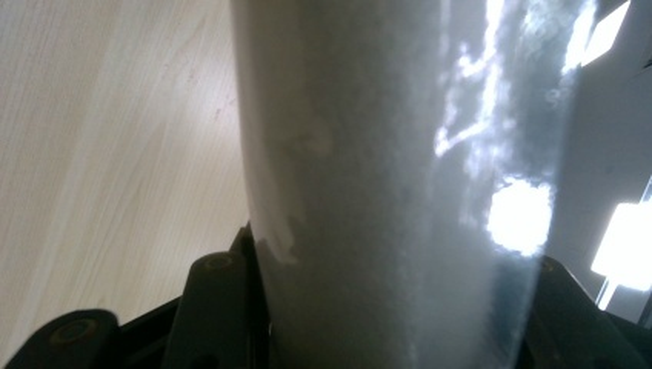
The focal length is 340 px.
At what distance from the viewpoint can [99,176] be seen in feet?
0.707

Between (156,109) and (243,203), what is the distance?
23.6cm

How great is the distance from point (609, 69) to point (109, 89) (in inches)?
117.36

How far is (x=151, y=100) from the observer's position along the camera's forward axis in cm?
23.6

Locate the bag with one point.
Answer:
[400,191]

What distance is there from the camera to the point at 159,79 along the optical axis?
236mm

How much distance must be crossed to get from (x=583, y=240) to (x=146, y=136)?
8.136ft

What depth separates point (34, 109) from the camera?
0.165m

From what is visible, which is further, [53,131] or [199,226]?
[199,226]

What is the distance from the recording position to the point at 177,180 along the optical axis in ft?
0.981

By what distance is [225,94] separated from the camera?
1.064 feet

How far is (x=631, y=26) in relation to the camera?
2226mm

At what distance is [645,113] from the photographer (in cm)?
206.9

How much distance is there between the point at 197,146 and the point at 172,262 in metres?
0.124

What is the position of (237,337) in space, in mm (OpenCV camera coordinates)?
(-15, 25, 55)

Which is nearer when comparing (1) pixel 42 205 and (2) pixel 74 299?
(1) pixel 42 205

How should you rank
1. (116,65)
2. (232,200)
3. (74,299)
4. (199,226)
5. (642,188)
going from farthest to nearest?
(642,188) > (232,200) > (199,226) > (74,299) > (116,65)

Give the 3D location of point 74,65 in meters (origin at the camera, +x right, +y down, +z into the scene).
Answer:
(-0.133, -0.063, 0.175)
